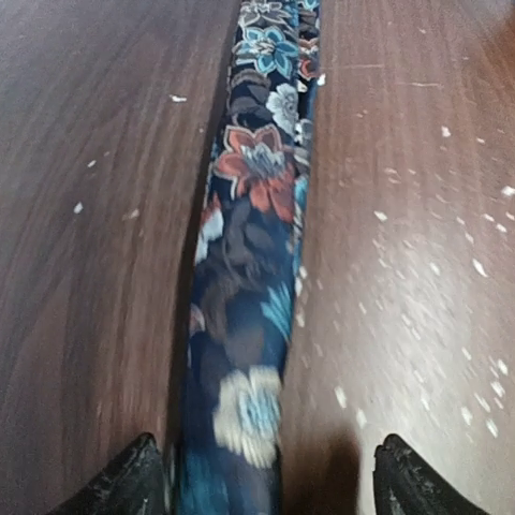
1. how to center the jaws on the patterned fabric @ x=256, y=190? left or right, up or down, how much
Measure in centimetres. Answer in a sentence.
The offset is 0.4 cm to the left and 6.3 cm up.
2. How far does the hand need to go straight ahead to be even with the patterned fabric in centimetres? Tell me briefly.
Approx. 5.0 cm.
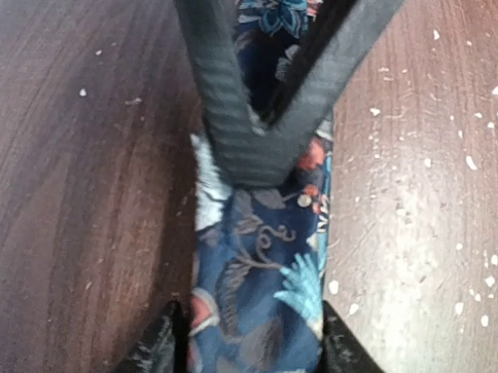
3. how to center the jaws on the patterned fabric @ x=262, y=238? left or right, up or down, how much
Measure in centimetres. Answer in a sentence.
The offset is 0.3 cm to the right and 3.4 cm up.
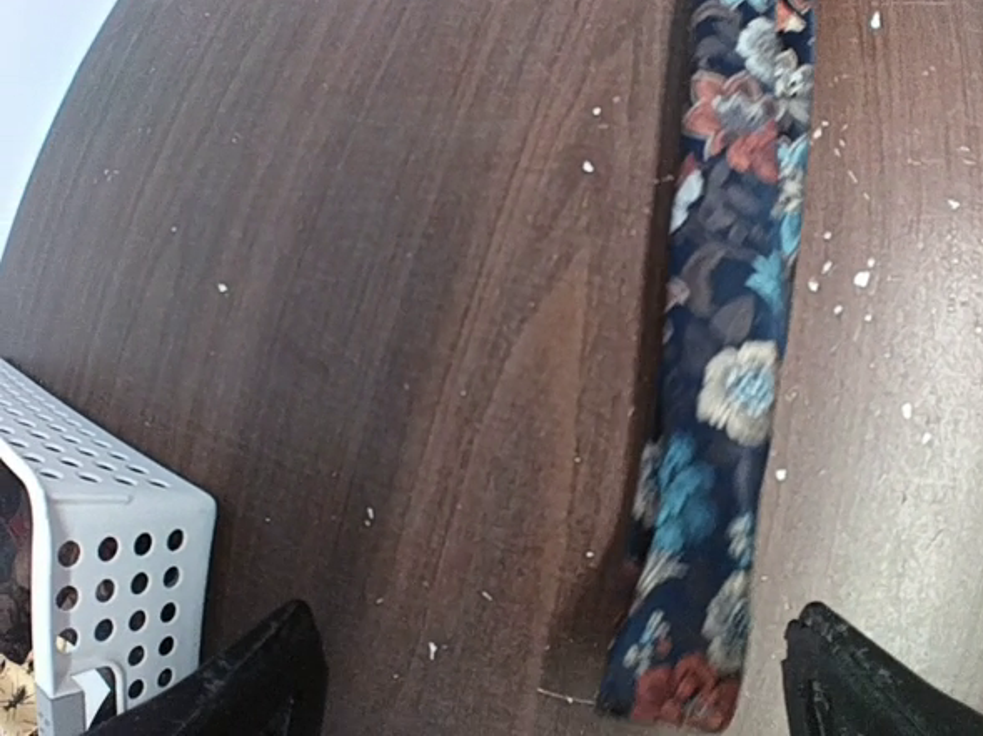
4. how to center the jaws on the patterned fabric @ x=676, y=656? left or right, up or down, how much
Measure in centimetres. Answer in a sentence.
The offset is 3.2 cm to the right and 4.0 cm down.
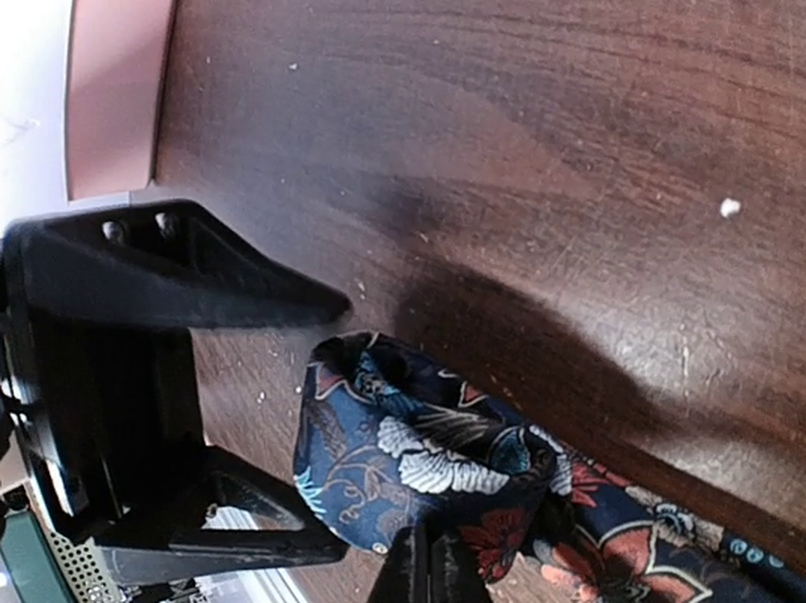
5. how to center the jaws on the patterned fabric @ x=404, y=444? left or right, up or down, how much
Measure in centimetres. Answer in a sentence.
The offset is 0.5 cm to the left and 2.0 cm up.
